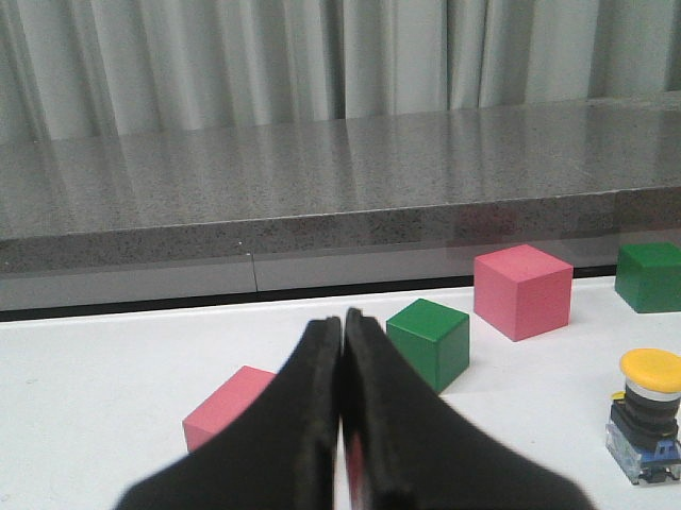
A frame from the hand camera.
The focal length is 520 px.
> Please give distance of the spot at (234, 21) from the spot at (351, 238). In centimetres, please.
about 71.1 cm
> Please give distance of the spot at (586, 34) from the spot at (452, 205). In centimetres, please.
about 76.6 cm
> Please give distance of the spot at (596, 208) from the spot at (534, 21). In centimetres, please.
about 72.6 cm
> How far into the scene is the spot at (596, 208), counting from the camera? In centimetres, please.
about 52.4 cm
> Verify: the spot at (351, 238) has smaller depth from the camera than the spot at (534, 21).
yes
